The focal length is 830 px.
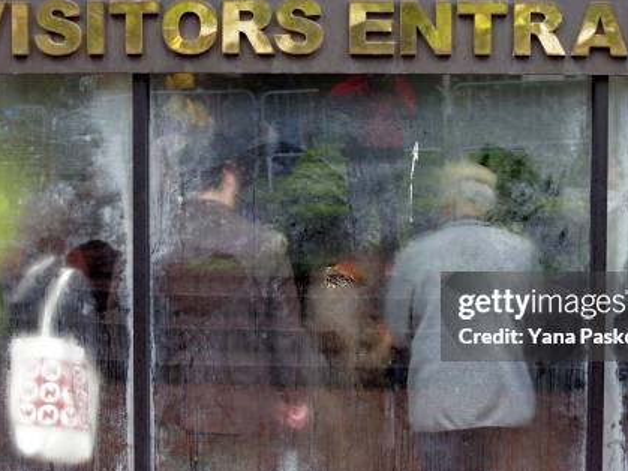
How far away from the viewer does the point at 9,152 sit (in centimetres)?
472

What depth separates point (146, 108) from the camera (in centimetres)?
461

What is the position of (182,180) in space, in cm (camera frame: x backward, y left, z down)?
(-467, 73, -31)

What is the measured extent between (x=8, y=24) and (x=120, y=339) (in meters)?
1.81

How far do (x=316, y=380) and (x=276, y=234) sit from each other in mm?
843

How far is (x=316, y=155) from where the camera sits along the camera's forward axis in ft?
15.1

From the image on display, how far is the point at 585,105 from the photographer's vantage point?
448cm

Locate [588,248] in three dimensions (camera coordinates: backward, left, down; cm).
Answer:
(-453, -152, 7)

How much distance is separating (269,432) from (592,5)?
2.91 metres

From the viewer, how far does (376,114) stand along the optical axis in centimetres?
457

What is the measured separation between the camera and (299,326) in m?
4.64

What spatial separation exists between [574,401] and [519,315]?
0.57 metres

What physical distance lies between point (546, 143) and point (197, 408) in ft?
8.02

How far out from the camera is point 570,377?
4578 mm

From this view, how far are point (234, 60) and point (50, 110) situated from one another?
1.10 metres

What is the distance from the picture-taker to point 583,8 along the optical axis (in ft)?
14.1

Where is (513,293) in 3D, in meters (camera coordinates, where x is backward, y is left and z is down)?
(-4.57, -1.11, 0.32)

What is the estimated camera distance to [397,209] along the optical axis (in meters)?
4.58
